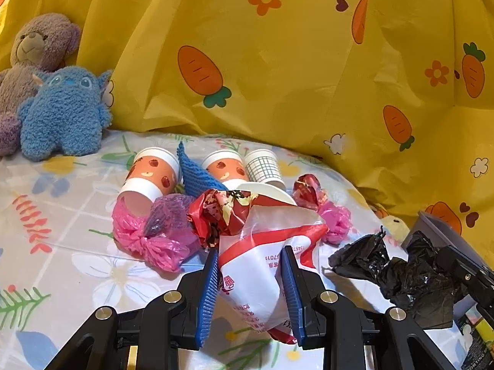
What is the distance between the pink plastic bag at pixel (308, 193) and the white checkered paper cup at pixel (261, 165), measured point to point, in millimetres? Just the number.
97
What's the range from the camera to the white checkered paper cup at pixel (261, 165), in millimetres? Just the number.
369
